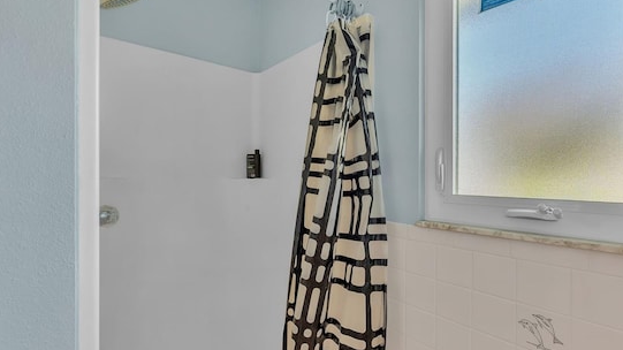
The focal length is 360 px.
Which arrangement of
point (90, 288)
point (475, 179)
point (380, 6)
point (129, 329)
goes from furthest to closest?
point (129, 329) → point (380, 6) → point (475, 179) → point (90, 288)

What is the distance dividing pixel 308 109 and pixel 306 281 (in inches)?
30.0

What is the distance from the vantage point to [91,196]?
38cm

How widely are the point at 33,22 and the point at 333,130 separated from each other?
0.87 meters

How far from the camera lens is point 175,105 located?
1.68 meters

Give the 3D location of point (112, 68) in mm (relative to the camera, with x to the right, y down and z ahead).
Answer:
(-824, -440, 1519)

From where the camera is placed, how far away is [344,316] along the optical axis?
1097 mm

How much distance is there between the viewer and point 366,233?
1.07 metres

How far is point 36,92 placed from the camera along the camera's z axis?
360 mm

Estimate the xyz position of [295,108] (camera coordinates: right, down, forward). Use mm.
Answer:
(-73, -306, 1668)

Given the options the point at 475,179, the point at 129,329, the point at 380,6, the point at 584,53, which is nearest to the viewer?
the point at 584,53

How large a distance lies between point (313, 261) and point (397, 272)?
271 millimetres

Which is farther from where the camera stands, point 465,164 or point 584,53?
point 465,164

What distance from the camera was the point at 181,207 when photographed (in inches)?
66.1

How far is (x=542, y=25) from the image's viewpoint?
85cm

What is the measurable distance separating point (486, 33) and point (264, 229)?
1.31m

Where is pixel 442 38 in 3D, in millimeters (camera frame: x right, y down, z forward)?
(384, -397, 1036)

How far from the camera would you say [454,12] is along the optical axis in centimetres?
102

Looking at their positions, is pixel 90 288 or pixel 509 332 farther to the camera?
pixel 509 332

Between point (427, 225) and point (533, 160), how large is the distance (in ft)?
1.06

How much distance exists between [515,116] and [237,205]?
4.37 feet

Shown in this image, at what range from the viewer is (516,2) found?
2.97 ft

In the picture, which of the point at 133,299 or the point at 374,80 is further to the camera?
the point at 133,299
